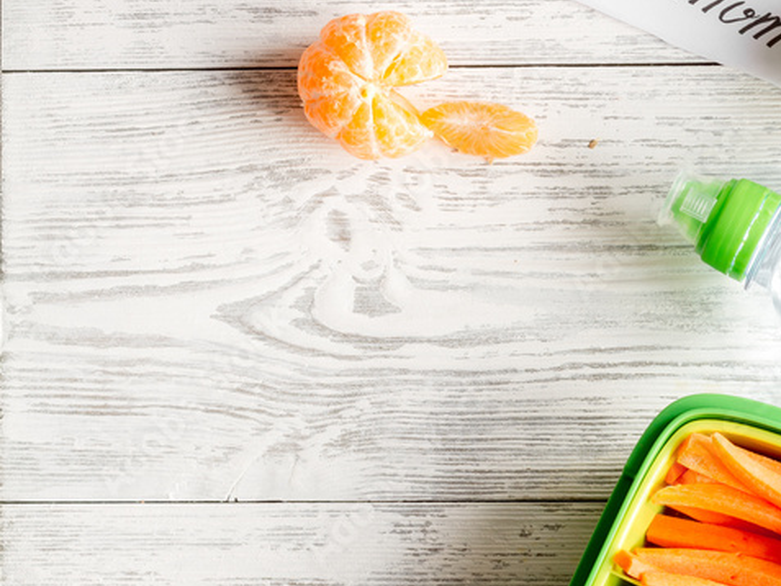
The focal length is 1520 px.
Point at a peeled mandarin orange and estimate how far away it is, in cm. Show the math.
Pixel: (367, 82)
Endpoints: (359, 156), (377, 10)
Apparent size = sqrt((377 - 359)^2 + (156 - 10)^2) = 147 px
True size: about 5.0 cm
Depth = focal length * true size / apparent size = 1520 * 5.0 / 147 = 51.7 cm
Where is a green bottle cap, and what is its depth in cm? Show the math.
Pixel: (722, 220)
Endpoints: (672, 189), (760, 241)
Apparent size = sqrt((760 - 672)^2 + (241 - 189)^2) = 102 px
True size: about 3.3 cm
Depth = focal length * true size / apparent size = 1520 * 3.3 / 102 = 49.2 cm
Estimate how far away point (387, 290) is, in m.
0.543
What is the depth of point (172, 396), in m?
0.550
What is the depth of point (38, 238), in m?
0.550
